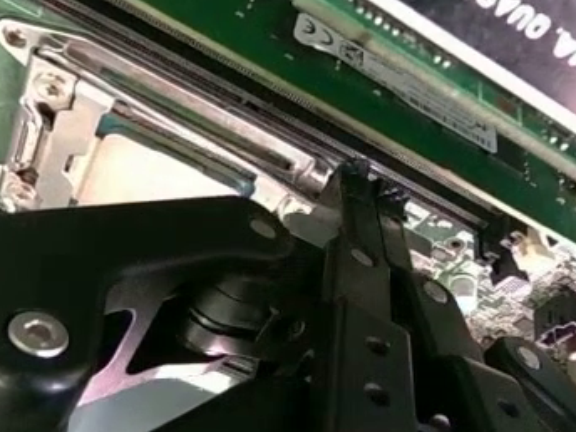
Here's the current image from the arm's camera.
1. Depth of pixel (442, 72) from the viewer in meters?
0.065 m.
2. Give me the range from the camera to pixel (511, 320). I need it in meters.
0.208 m.
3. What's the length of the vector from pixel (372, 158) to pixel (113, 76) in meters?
0.066 m.
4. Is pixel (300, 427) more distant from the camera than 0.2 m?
No.
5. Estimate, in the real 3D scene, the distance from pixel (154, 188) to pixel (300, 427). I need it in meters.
0.113 m.
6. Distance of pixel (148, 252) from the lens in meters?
0.094 m.
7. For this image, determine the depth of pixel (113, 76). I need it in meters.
0.163 m.
